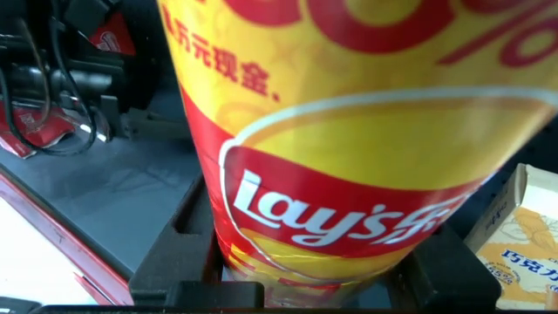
what depth is the point at (65,167) at
Report lengths in inches. No need to be exact.
About 17 in from the camera.

Quick one: depth of the point at (27,212)? Report lengths in inches. No need to be exact.
I'd estimate 15 in.

Length of the straight line joining the point at (134,226) and the point at (139,158)? Report lengths in inches. No need to be exact.
It comes to 5 in.

Looking at this photo, what's the depth of the point at (65,230)? Report lengths in inches. No need to be exact.
I'd estimate 14 in.

Let me know the depth of the point at (139,158). Report lengths in inches. No need to be exact.
About 17 in.

